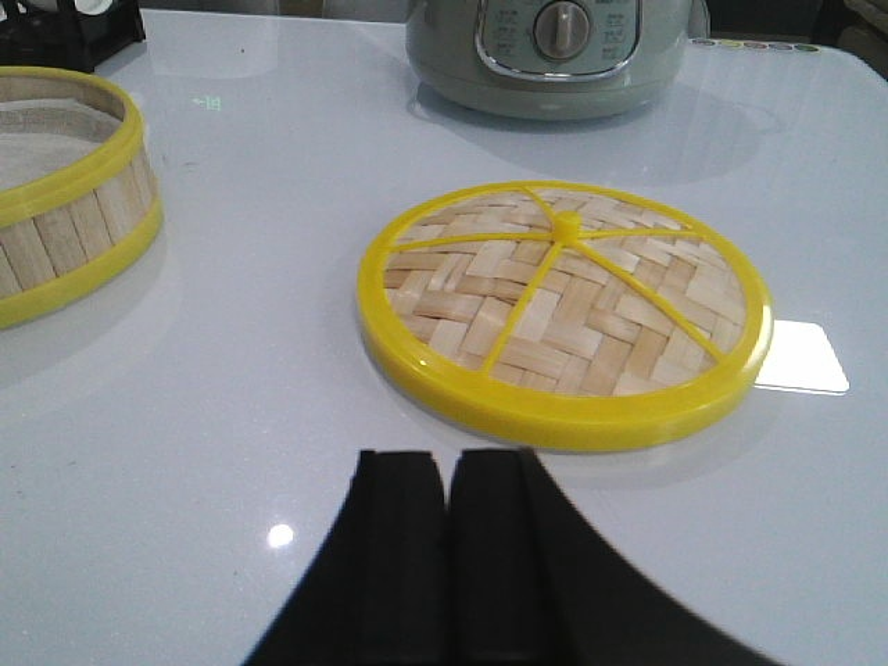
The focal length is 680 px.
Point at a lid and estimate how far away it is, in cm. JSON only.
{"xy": [557, 315], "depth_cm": 32.1}
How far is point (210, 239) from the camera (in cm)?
42.3
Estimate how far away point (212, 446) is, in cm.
29.3
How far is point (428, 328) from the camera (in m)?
0.324
